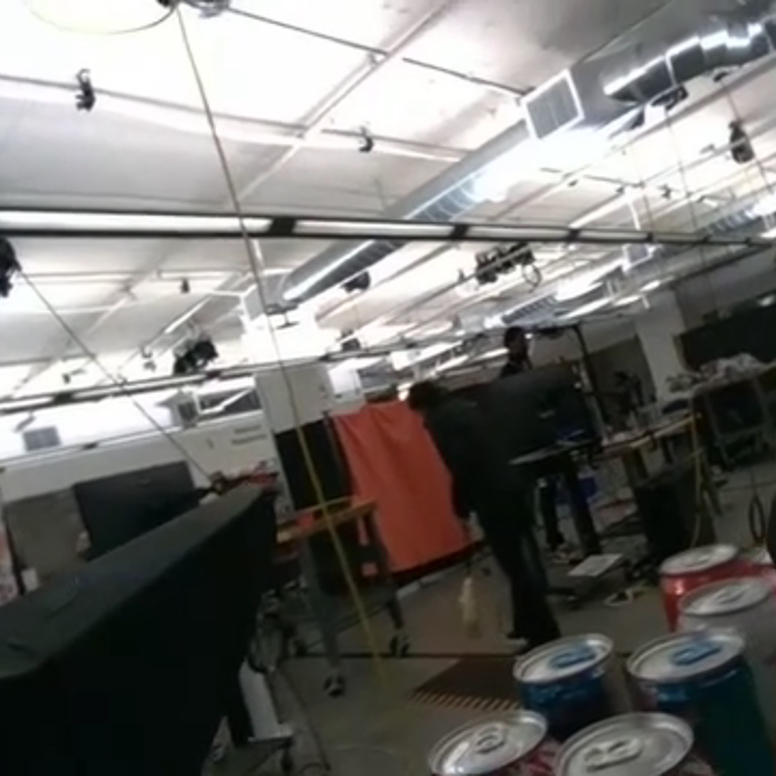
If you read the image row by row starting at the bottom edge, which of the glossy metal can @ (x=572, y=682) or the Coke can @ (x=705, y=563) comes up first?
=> the glossy metal can
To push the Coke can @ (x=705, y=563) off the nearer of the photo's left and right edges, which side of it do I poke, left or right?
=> left
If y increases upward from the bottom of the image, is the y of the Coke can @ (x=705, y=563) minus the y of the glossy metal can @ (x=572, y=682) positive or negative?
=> positive
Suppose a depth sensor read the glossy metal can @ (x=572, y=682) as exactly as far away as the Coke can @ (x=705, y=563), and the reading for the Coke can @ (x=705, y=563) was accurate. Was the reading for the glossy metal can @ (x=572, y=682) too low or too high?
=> too high
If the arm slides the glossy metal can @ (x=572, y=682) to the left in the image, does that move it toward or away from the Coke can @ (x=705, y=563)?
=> away from
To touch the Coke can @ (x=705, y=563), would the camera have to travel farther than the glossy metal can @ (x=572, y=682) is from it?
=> yes
